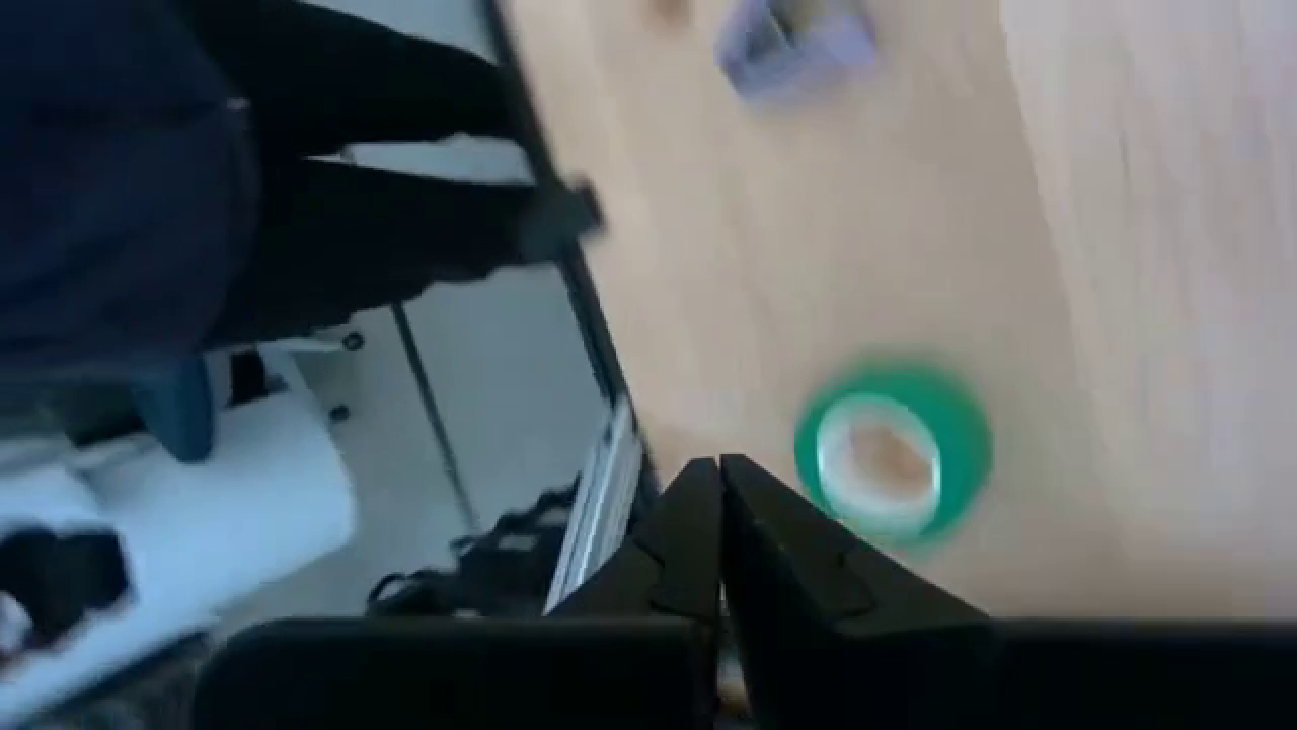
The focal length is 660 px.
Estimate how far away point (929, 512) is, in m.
0.214
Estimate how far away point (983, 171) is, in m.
0.197
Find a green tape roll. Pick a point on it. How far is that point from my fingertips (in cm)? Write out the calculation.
Where the fingertips would meet: at (712, 479), depth ≈ 10.9 cm
Green tape roll: at (894, 428), depth ≈ 21.5 cm
Forward = object depth - fingertip depth = 21.5 - 10.9 = 10.6 cm
Right of the fingertips ≈ 7.0 cm
Down from the fingertips ≈ 0.2 cm
Distance = √(forward² + right² + down²) = √(10.6² + 7.0² + 0.2²) = 12.7 cm
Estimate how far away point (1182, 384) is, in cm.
18.0
